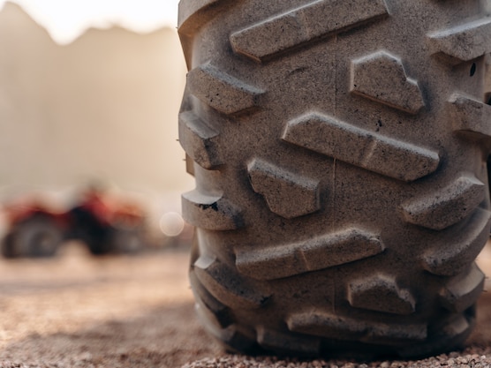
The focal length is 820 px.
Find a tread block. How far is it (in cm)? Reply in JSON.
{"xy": [360, 146], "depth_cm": 60.1}
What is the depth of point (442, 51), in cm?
60.4
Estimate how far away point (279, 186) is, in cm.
61.7
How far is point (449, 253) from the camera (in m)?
0.628
